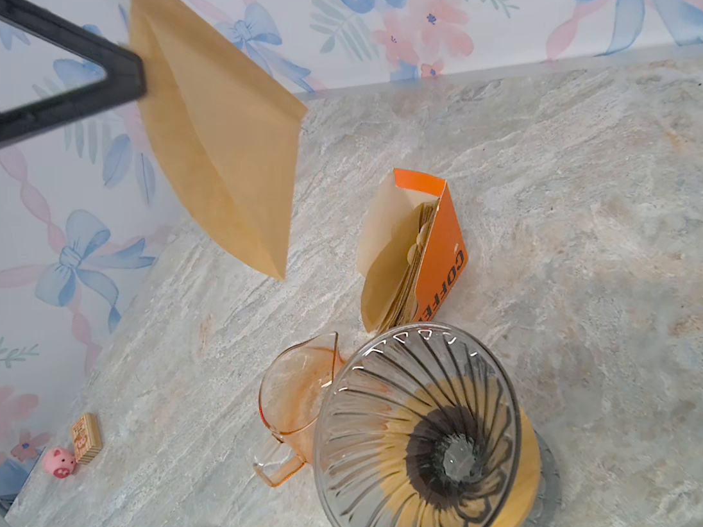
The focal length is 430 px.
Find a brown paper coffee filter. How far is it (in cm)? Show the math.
Pixel: (220, 115)
Edges: (168, 179), (261, 68)
Apparent size = sqrt((261 - 168)^2 + (179 - 68)^2) = 145 px
True size ≈ 7.1 cm
Depth = focal length * true size / apparent size = 430 * 7.1 / 145 = 21.1 cm
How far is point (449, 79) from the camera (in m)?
0.592
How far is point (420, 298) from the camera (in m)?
0.385
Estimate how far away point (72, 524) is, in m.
0.526
